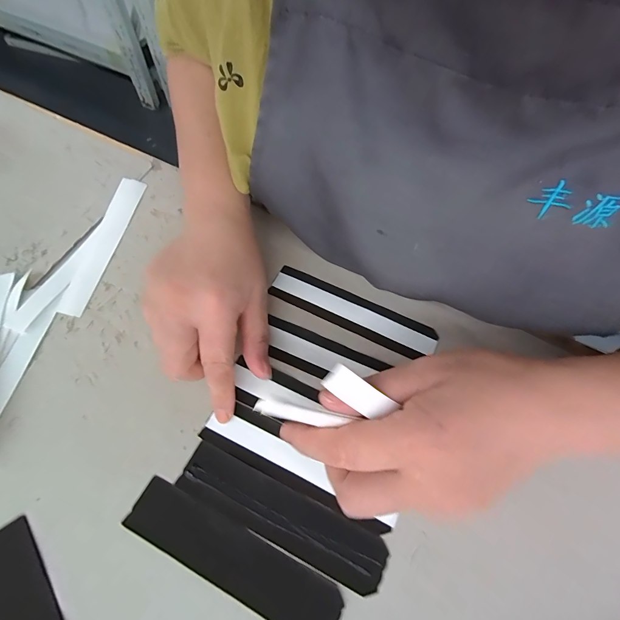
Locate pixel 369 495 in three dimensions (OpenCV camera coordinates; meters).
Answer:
(0.029, 0.090, 0.164)

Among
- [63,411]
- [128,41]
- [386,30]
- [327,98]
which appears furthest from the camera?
[128,41]

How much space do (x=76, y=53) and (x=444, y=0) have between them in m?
1.847

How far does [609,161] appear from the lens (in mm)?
147

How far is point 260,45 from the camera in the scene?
0.188m

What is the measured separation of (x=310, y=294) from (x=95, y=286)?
17.8 cm

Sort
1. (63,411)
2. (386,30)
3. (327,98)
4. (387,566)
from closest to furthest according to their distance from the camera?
1. (386,30)
2. (327,98)
3. (387,566)
4. (63,411)

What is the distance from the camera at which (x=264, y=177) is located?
0.777 feet

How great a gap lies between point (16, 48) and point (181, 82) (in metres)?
2.028

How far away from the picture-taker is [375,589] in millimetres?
205

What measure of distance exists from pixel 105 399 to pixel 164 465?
0.215 feet

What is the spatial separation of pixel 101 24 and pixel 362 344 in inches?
65.16

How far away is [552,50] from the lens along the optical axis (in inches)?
4.90

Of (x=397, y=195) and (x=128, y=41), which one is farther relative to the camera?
(x=128, y=41)

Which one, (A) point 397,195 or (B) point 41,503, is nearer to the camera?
(A) point 397,195

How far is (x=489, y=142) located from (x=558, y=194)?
0.041 metres

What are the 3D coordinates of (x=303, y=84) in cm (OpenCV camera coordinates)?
(-0.3, -12.3, 18.5)

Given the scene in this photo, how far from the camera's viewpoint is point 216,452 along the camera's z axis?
0.770ft

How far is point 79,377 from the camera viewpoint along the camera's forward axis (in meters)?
0.250

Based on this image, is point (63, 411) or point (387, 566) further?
point (63, 411)

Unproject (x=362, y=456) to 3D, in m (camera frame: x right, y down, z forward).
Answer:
(0.025, 0.070, 0.163)

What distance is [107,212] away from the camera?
1.010ft

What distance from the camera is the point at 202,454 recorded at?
0.232m
